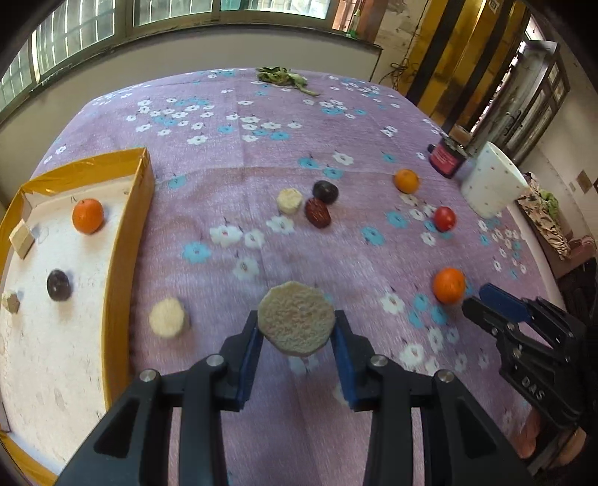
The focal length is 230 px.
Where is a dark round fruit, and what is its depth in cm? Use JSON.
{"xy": [324, 191], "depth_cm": 20.3}
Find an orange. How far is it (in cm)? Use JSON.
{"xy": [449, 280], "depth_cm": 17.6}
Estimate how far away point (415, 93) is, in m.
1.002
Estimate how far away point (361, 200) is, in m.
0.234
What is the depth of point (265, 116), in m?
0.296
